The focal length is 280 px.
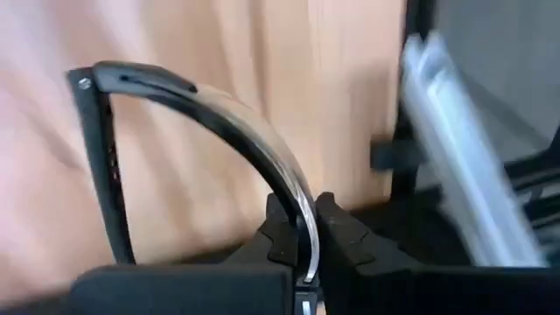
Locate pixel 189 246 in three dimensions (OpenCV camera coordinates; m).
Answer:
(-0.065, 0.061, 0.200)

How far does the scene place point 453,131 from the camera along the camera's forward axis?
0.530 feet

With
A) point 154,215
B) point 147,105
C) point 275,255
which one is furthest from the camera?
point 154,215

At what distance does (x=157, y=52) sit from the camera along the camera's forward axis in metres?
0.137

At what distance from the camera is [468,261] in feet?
0.596

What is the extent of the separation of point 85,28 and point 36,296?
0.578 feet

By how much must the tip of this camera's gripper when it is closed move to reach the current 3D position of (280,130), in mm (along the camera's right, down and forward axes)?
(-11, -37, 66)

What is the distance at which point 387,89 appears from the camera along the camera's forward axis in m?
0.181

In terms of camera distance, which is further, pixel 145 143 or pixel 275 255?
pixel 145 143

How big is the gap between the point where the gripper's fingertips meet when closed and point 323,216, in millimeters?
27

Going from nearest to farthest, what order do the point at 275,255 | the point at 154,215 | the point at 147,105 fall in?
the point at 275,255, the point at 147,105, the point at 154,215

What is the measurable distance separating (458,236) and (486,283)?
0.190 metres

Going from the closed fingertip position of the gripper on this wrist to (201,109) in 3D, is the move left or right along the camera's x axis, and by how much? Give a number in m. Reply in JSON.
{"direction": "left", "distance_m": 0.029}

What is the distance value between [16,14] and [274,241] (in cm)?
14.3

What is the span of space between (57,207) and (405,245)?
230 mm

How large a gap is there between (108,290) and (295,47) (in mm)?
143

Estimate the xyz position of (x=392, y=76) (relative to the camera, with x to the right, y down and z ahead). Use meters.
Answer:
(0.069, -0.052, 0.177)

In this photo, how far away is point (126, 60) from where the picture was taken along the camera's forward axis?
13.6 centimetres

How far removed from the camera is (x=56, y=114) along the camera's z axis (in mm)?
138

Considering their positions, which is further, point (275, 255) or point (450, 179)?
point (450, 179)

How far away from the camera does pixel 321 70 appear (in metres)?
0.163

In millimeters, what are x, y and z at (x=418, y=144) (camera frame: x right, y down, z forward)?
(97, -11, 200)

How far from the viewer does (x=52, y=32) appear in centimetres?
12.2

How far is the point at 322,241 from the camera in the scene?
0.081 m

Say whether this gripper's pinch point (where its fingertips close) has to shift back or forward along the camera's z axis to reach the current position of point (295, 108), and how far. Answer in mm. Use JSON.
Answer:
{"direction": "forward", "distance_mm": 62}

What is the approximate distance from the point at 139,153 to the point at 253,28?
9.2 cm

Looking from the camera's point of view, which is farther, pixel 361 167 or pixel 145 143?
pixel 361 167
